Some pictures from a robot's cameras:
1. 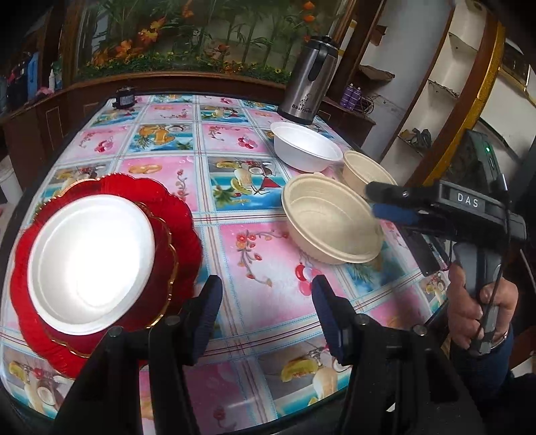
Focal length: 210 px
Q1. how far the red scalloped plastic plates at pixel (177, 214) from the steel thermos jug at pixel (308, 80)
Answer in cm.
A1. The segment joining the red scalloped plastic plates at pixel (177, 214) and the steel thermos jug at pixel (308, 80) has a length of 55.8 centimeters.

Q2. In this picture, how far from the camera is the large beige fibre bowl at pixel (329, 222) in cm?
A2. The z-distance from the camera to the large beige fibre bowl at pixel (329, 222) is 28.6 centimeters.

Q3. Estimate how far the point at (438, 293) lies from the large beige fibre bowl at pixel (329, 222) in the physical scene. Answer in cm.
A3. Straight-line distance, the large beige fibre bowl at pixel (329, 222) to the point at (438, 293): 26.5 centimeters.

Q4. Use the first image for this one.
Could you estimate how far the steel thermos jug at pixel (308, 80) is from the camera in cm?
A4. The distance between the lens and the steel thermos jug at pixel (308, 80) is 49.0 centimeters.

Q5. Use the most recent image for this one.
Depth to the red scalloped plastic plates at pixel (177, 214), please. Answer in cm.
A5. Seen from the camera, the red scalloped plastic plates at pixel (177, 214) lie at a depth of 17.9 centimeters.

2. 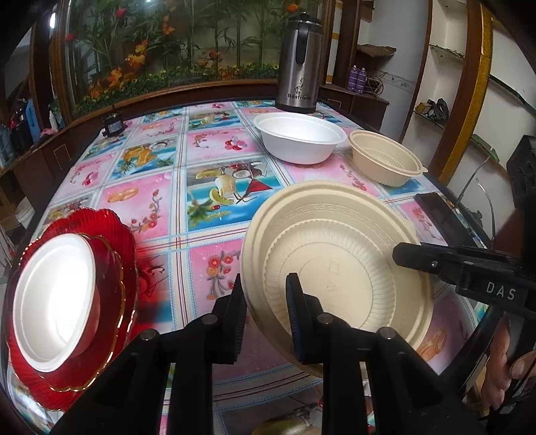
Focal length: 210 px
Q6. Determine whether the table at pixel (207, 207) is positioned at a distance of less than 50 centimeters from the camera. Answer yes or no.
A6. Yes.

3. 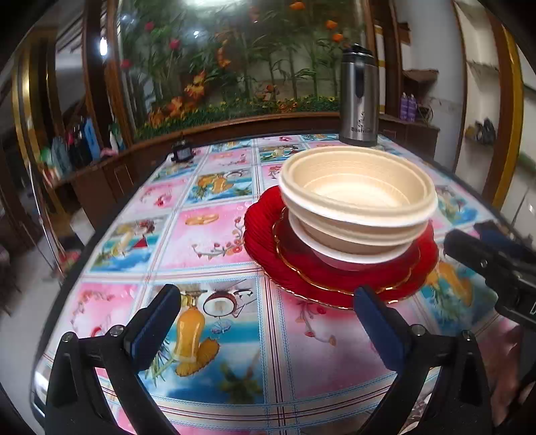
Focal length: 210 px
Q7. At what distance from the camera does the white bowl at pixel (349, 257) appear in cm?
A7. The image puts the white bowl at pixel (349, 257) at a depth of 14.9 centimeters.

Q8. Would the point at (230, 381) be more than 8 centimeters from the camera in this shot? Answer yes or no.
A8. Yes.

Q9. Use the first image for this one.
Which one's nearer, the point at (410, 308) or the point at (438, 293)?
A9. Of the point at (410, 308) and the point at (438, 293), the camera is closer to the point at (410, 308).

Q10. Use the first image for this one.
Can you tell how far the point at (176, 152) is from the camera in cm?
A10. The camera is separated from the point at (176, 152) by 30.9 centimeters.

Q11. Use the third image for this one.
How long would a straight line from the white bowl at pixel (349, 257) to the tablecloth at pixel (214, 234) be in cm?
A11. The distance from the white bowl at pixel (349, 257) to the tablecloth at pixel (214, 234) is 18.3 centimeters.

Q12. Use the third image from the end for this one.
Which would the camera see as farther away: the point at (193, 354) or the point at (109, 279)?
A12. In terms of distance to the camera, between the point at (193, 354) and the point at (109, 279) the larger belongs to the point at (109, 279).

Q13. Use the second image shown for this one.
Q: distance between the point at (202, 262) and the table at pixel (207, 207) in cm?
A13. distance from the point at (202, 262) to the table at pixel (207, 207) is roughly 7.5 centimeters

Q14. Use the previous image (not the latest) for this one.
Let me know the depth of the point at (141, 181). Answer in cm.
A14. From where the picture was taken, the point at (141, 181) is about 26.4 centimeters away.

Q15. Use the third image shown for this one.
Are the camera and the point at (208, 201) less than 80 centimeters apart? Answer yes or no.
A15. Yes.

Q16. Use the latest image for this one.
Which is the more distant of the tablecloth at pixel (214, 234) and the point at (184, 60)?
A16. Of the tablecloth at pixel (214, 234) and the point at (184, 60), the one farther from the camera is the point at (184, 60).

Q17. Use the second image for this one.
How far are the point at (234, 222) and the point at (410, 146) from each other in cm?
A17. The distance from the point at (234, 222) to the point at (410, 146) is 146.5 centimeters.

